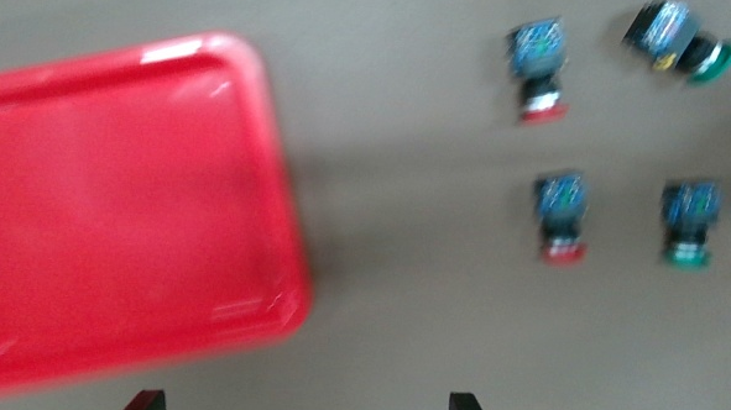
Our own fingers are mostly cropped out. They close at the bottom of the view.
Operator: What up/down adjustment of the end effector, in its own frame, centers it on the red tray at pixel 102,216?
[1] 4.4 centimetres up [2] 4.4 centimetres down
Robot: 1
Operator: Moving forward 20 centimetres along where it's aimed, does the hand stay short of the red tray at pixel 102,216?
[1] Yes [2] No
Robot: 1
